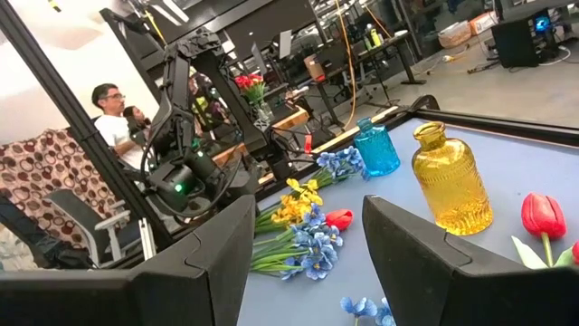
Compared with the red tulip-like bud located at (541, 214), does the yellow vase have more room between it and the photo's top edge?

no

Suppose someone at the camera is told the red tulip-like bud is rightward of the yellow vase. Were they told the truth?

yes

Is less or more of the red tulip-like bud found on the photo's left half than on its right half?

less

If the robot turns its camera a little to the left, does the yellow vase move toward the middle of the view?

no

